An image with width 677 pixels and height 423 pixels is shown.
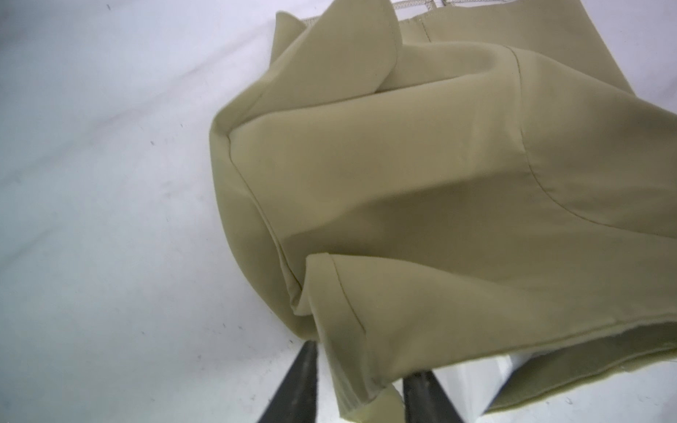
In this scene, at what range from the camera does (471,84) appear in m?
0.164

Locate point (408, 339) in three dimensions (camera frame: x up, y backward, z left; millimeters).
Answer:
(-44, -88, -26)

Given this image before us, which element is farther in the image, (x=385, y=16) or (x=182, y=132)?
(x=182, y=132)

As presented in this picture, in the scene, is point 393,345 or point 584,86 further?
point 584,86

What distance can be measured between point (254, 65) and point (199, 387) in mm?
226

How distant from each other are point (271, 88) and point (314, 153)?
49 millimetres

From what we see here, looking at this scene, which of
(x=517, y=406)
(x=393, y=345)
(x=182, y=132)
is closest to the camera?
(x=393, y=345)

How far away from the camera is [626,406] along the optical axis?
0.163 meters

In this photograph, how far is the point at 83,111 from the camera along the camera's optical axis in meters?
0.200

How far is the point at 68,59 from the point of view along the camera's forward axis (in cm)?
21.0

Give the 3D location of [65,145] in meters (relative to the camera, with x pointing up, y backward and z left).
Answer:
(0.045, -0.194, 0.197)

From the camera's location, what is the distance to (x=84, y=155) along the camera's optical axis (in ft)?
0.631

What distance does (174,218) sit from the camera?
184mm

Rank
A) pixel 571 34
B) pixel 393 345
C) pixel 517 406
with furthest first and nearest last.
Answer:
pixel 571 34 → pixel 517 406 → pixel 393 345

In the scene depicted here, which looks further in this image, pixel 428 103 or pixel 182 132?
pixel 182 132

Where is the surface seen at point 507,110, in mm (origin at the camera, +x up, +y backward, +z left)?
(67, -166, -120)

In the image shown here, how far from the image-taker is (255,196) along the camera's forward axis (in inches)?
6.19

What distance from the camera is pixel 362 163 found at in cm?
16.1

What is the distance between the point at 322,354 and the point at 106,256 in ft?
0.520

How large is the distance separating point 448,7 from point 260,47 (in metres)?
0.186

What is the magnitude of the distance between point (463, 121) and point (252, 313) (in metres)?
0.189

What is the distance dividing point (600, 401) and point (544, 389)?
0.056 meters

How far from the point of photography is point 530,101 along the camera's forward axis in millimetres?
168
